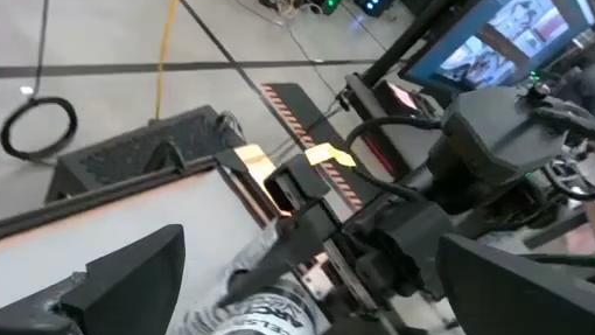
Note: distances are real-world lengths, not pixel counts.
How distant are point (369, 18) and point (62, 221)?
5.734 metres

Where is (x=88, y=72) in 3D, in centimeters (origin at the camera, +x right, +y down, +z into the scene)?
(-107.9, -48.6, 188.8)

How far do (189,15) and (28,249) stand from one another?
9.120 feet

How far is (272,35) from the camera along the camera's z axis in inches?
141.31

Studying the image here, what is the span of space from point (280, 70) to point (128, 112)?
5.302 ft

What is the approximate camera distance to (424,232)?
24.5 cm

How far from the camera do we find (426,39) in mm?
1032

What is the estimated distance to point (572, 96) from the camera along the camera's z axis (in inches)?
122.63

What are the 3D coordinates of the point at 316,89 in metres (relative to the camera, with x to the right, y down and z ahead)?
(0.164, -0.694, 3.419)

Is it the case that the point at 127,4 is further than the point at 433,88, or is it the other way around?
the point at 127,4

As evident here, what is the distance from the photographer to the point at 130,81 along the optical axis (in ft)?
6.668

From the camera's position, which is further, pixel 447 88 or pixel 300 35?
pixel 300 35

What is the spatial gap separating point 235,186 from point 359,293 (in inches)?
20.75

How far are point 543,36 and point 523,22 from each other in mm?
187

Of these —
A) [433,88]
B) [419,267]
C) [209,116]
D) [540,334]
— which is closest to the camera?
[540,334]

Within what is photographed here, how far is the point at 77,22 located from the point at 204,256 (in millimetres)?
2067

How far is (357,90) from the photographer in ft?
3.795

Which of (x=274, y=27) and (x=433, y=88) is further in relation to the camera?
(x=274, y=27)

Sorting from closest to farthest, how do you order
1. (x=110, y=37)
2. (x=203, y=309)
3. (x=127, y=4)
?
(x=203, y=309) → (x=110, y=37) → (x=127, y=4)

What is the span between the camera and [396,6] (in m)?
5.720

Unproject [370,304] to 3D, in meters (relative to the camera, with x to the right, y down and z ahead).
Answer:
(0.049, 0.093, 0.256)

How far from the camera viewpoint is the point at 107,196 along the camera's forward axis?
0.562 metres

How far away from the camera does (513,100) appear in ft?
0.846
